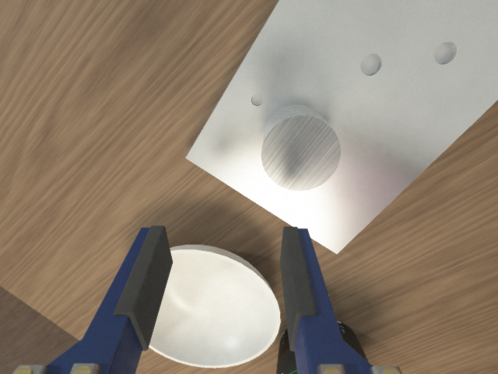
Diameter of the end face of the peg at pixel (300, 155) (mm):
41 mm
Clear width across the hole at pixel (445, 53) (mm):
11 mm
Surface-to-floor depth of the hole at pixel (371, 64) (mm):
5 mm
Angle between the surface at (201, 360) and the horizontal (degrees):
72°
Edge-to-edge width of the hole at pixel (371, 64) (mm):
12 mm
